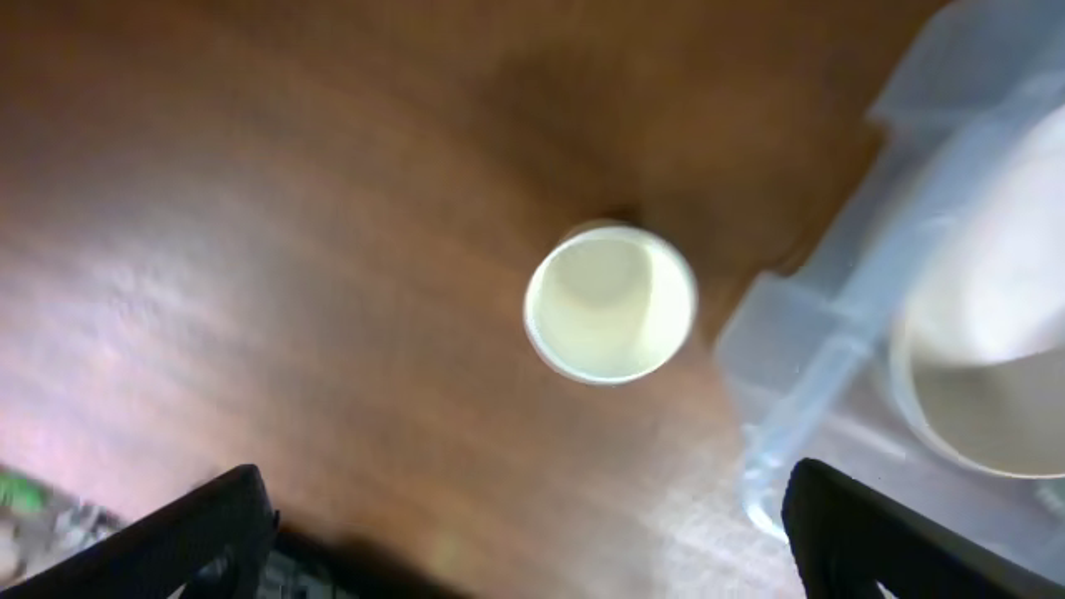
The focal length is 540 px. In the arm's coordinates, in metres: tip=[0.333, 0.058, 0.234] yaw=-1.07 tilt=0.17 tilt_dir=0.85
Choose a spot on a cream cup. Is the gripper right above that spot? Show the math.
Cream cup: pixel (608, 306)
Where the gripper would land: (558, 241)
Gap right in the image ≈ 0.031 m
Gap up in the image ≈ -0.039 m
Image right, in the arm's axes = (cos(yaw), sin(yaw)) = (cos(-1.07), sin(-1.07)) = (0.480, -0.877)
Image up, in the arm's axes = (-sin(yaw), cos(yaw)) = (0.877, 0.480)
Move = gap right × image right + gap up × image up = 0.031 × (0.480, -0.877) + (-0.039) × (0.877, 0.480) = (-0.019, -0.046) m
New position = tip + move = (0.333, 0.058) + (-0.019, -0.046) = (0.314, 0.012) m
Distance to move = √((-0.019)² + (-0.046)²) = 0.050 m
Lined up (within 0.02 m)? 0.050 ≥ 0.02, so no
